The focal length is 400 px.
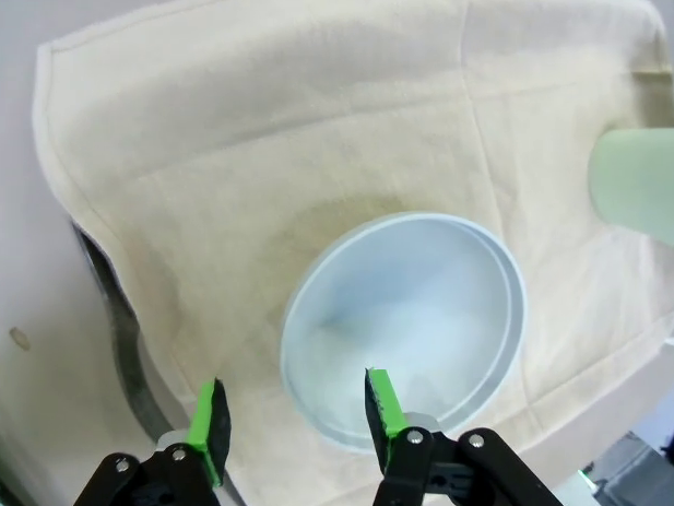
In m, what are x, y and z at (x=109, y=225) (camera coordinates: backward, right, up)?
(-0.157, -0.101, 0.013)

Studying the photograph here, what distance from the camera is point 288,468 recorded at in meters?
0.226

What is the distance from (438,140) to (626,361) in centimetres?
25.9

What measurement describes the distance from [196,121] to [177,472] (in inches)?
5.51

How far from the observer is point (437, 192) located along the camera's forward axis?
0.671ft

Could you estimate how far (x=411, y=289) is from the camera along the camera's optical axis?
0.565ft

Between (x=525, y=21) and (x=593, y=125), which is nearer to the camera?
(x=525, y=21)

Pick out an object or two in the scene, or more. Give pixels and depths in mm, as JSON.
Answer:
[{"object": "pale green cup", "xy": [640, 189], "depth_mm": 182}]

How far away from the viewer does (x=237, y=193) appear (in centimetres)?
18.1

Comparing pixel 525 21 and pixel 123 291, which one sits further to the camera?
pixel 525 21

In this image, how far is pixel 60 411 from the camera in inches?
7.40

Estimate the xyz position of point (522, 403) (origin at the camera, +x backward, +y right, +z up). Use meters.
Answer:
(-0.258, 0.138, -0.111)

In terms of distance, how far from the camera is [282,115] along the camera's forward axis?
0.580ft

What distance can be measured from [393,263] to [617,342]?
254mm

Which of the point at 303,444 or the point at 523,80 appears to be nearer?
the point at 523,80

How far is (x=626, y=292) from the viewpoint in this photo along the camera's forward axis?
0.269 m

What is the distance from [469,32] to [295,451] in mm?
262

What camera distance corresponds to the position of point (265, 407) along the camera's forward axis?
213 millimetres
